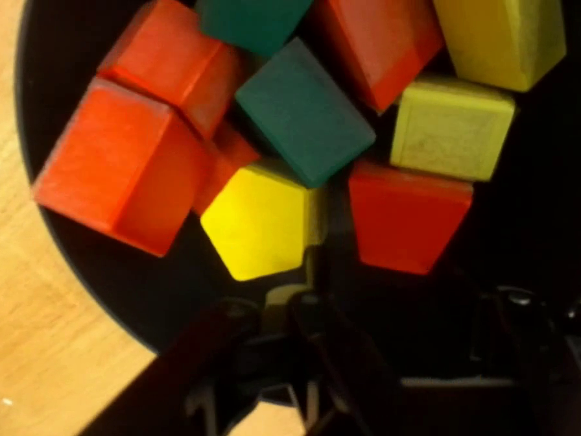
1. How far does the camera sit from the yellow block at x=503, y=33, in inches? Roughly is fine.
Approx. 5 in.
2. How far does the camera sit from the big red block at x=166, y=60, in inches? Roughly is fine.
Approx. 5 in.
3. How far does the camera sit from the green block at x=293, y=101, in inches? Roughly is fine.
Approx. 6 in.
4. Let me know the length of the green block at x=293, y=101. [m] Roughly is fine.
Approx. 0.04 m.
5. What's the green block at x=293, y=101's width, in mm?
Approx. 26 mm.
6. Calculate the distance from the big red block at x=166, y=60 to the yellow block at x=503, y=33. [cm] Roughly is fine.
Approx. 9 cm.
